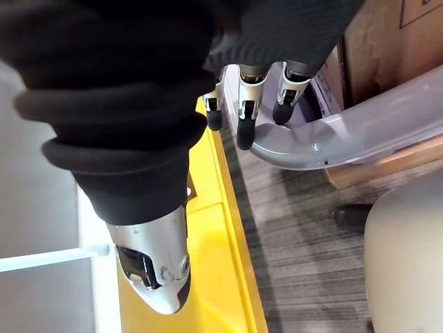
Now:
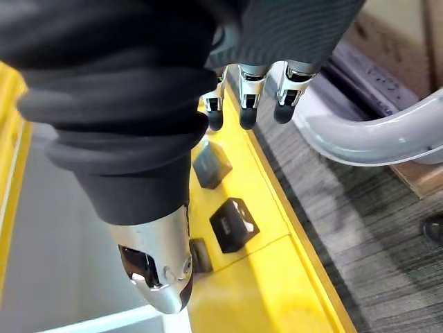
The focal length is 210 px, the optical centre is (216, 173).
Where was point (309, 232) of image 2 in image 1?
[242, 201]
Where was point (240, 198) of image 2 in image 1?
hidden
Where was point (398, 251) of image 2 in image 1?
[308, 228]
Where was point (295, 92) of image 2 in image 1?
on the gripper
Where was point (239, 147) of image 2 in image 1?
hidden
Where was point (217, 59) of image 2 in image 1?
on the gripper
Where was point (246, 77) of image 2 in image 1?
on the gripper
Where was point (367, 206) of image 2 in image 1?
[295, 187]
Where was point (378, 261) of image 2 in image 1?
[291, 234]
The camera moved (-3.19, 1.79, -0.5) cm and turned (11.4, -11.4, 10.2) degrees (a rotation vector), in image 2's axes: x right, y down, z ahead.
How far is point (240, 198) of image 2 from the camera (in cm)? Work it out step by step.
Same point in image 1: hidden, so can't triangulate
Estimated depth: about 56.3 cm
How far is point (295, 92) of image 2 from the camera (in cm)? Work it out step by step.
Same point in image 1: it moves with the camera, so can't triangulate
Estimated depth: about 13.0 cm
